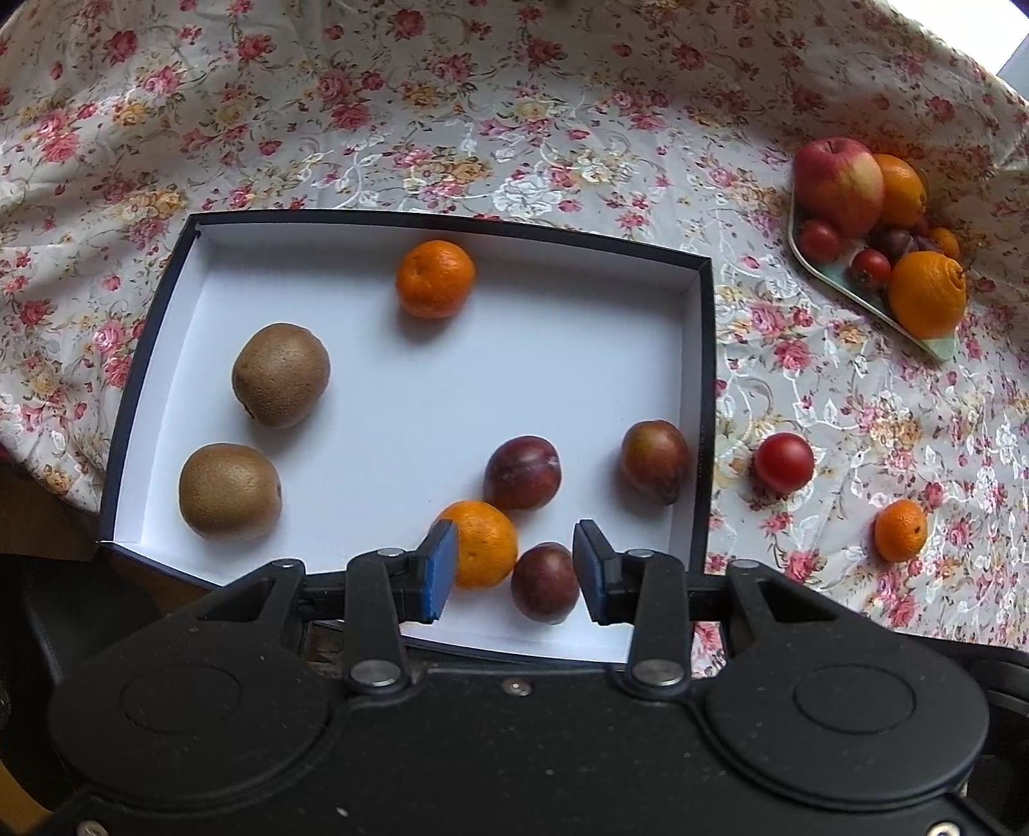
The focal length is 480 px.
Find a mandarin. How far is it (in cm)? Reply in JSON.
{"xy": [480, 544], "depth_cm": 20.3}
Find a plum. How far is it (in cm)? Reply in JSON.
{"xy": [544, 582], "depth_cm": 20.5}
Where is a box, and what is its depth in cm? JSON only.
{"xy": [705, 386], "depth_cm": 22.8}
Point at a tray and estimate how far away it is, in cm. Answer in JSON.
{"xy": [837, 274], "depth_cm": 28.8}
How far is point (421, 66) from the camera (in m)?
0.29
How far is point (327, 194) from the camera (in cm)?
29.0
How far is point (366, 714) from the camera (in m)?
0.05
